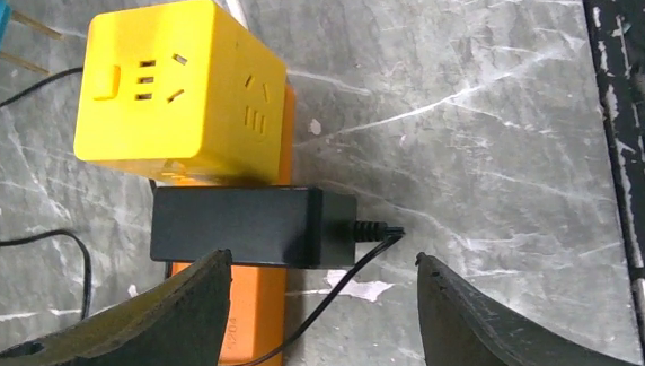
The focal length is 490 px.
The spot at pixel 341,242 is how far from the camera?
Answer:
18.9 centimetres.
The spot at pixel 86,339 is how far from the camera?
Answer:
8.3 centimetres.
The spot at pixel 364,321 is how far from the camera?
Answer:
23.4 centimetres.
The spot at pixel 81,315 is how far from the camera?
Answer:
29.3 centimetres.
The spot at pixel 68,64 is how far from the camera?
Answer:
32.5 centimetres.
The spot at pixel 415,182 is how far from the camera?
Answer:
23.4 centimetres.
